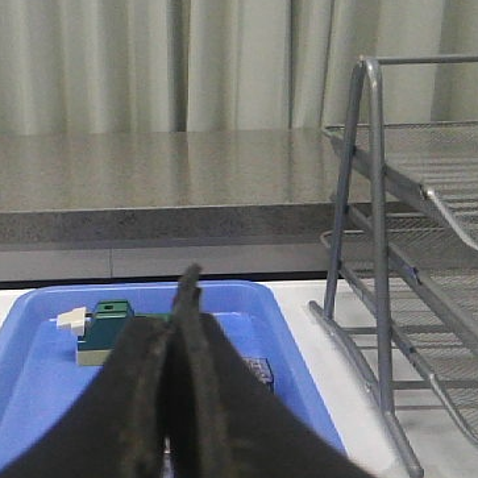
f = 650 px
the blue tray at 9,428 depth estimate:
0.479 m
hand-cam up/down offset from the gripper axis to the blue tray at 9,428:
0.246 m down
left or right from the fingertips to the blue tray at 9,428:
left
